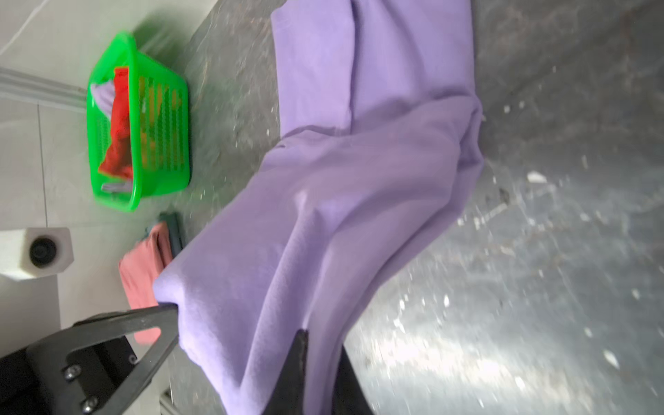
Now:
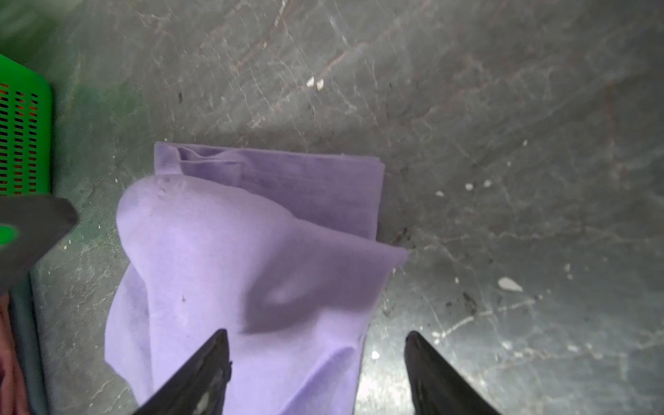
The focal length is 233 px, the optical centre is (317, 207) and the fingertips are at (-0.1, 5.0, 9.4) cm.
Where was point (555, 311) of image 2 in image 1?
[572, 192]
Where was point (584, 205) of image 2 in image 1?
[600, 109]
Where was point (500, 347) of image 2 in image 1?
[526, 223]
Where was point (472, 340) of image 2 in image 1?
[505, 221]
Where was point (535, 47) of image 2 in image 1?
out of view
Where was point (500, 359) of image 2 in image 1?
[526, 232]
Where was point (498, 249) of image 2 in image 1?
[528, 152]
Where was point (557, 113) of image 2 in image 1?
[582, 41]
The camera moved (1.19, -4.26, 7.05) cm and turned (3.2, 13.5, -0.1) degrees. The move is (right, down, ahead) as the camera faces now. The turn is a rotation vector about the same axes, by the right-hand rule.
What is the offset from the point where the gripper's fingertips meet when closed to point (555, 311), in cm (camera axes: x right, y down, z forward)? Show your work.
Same point in image 1: (572, 192)
Lens distortion: small, but non-square pixels can throw off triangulation
Estimated depth ≈ 10.3 cm
Right of the camera ≈ 10.6 cm
Down from the camera ≈ 4.3 cm
Offset = (right, down, depth) - fingertips = (10.6, 4.3, 10.3) - (-0.1, 5.0, 9.4) = (10.7, -0.7, 0.9) cm
If I closed now, would that point be between the fingertips? no
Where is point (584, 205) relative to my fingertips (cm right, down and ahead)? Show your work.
Same point in image 1: (600, 109)
Lens distortion: small
Corrected for the turn = (600, 109) rotated by (-3.2, -13.5, 0.1) degrees = (489, 142)
Parallax in x = 489 - 584 = -95 px
Pixels from centre = 489 - 317 = 172 px
Depth = (focal length · move right - pixels from centre · move ahead) / parallax = (233 · 1.19 - 172 · 7.05) / (-95) = (277.27 - 1212.6) / (-95) = -935.33 / (-95) = 9.8 cm
Right of the camera = (x - centre x) · depth / focal length = (584 - 317) · 9.8 / 233 = 11.2 cm
Down from the camera = (y - centre y) · depth / focal length = (205 - 207) · 9.8 / 233 = -0.1 cm
Offset = (right, down, depth) - fingertips = (11.2, -0.1, 9.8) - (-0.1, 5.0, 9.4) = (11.3, -5.1, 0.4) cm
If I closed now, would that point be between the fingertips? no
